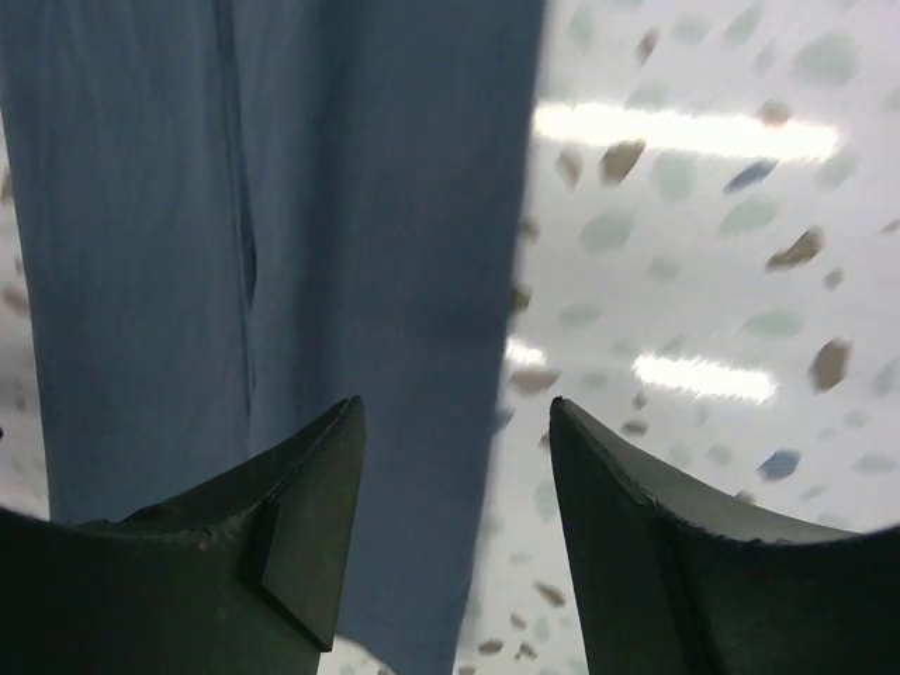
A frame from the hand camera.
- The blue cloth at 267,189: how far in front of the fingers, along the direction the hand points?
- 124 millimetres
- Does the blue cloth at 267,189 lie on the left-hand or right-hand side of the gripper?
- left
